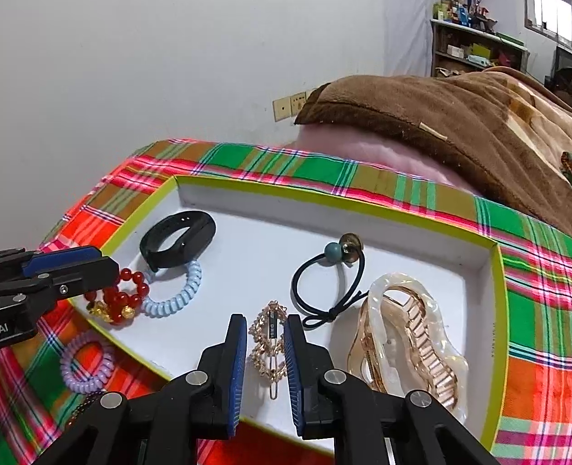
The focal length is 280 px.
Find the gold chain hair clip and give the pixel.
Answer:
(268, 348)

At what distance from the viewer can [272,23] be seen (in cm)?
82.4

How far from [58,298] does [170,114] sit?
837 millimetres

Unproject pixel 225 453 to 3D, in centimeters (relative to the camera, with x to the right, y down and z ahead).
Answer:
(-3.0, 11.5, 11.0)

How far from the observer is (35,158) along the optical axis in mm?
536

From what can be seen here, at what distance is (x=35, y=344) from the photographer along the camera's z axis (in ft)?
0.516

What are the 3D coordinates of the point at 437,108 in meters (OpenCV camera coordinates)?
(0.225, -0.186, 0.341)

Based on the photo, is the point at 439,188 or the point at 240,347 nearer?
the point at 240,347

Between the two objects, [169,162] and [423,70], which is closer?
[169,162]

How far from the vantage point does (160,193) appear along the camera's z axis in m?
0.234

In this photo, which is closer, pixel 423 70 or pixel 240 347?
pixel 240 347

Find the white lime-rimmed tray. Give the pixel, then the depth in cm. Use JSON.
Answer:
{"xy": [311, 202], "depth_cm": 20.7}

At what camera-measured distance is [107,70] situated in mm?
573

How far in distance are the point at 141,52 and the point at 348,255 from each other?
82.9 cm

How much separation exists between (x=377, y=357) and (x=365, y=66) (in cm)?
150.7

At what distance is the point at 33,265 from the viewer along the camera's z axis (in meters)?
0.125

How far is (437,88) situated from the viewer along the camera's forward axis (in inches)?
15.34

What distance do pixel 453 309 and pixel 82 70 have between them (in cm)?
90.8

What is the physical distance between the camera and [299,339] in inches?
3.84
